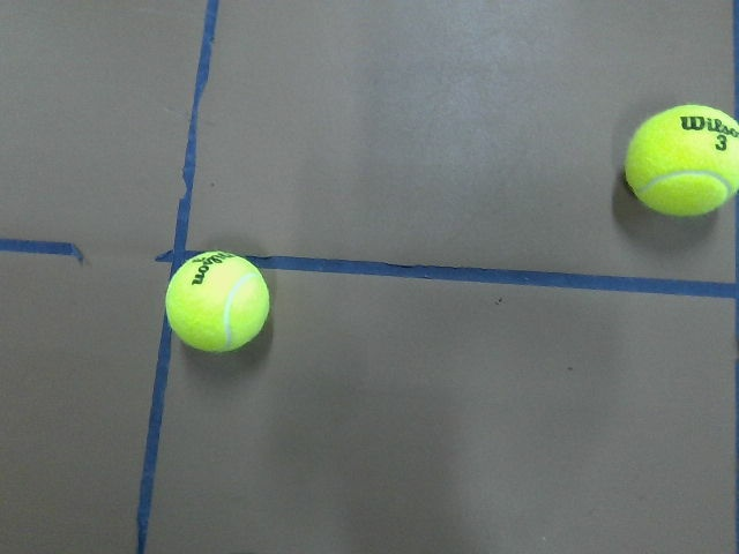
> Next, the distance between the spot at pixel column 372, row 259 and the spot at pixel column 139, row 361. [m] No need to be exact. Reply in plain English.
About 0.19 metres.
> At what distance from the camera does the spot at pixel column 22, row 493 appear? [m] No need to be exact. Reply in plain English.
That's 0.40 metres.
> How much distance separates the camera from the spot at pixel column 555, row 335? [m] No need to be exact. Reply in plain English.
About 0.37 metres.
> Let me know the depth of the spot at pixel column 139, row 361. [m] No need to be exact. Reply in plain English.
The spot at pixel column 139, row 361 sits about 0.41 metres away.
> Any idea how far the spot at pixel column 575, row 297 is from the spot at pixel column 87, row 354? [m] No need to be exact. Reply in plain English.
Looks like 0.37 metres.
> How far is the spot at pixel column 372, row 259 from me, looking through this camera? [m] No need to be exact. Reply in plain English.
About 0.39 metres.
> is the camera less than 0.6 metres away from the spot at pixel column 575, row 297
yes
